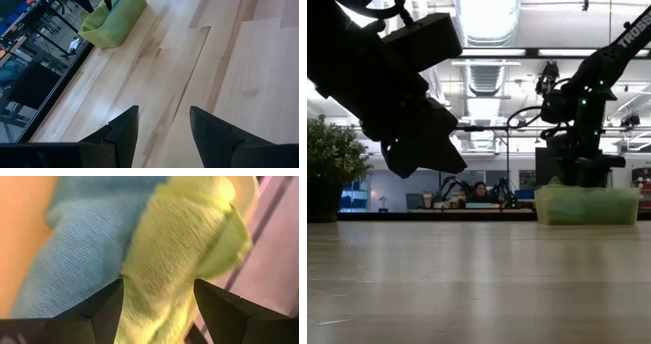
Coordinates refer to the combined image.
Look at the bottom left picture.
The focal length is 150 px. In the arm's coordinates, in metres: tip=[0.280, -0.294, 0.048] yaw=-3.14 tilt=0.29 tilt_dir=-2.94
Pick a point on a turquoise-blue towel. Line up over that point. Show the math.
Turquoise-blue towel: pixel (88, 246)
Going straight down, the gripper lands at: (164, 286)
Gap right in the picture ≈ -0.050 m
Gap up in the picture ≈ 0.028 m
Picture right, in the arm's axes = (cos(yaw), sin(yaw)) = (cos(-3.14), sin(-3.14)) = (-1.000, -0.002)
Picture up, in the arm's axes = (-sin(yaw), cos(yaw)) = (0.002, -1.000)
Move = gap right × picture right + gap up × picture up = -0.050 × (-1.000, -0.002) + 0.028 × (0.002, -1.000) = (0.050, -0.028) m
Goal = tip + move = (0.280, -0.294) + (0.050, -0.028) = (0.330, -0.322) m
Length of the move = √(0.050² + (-0.028)²) = 0.057 m
Lined up before moving (within 0.02 m)? 0.057 ≥ 0.02, so no
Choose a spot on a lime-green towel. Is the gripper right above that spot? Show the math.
Lime-green towel: pixel (182, 236)
Going straight down, the gripper lands at: (164, 286)
Gap right in the picture ≈ 0.010 m
Gap up in the picture ≈ 0.036 m
Picture right, in the arm's axes = (cos(yaw), sin(yaw)) = (cos(-3.14), sin(-3.14)) = (-1.000, -0.002)
Picture up, in the arm's axes = (-sin(yaw), cos(yaw)) = (0.002, -1.000)
Move = gap right × picture right + gap up × picture up = 0.010 × (-1.000, -0.002) + 0.036 × (0.002, -1.000) = (-0.010, -0.036) m
Goal = tip + move = (0.280, -0.294) + (-0.010, -0.036) = (0.270, -0.330) m
Length of the move = √((-0.010)² + (-0.036)²) = 0.037 m
Lined up (within 0.02 m)? 0.037 ≥ 0.02, so no
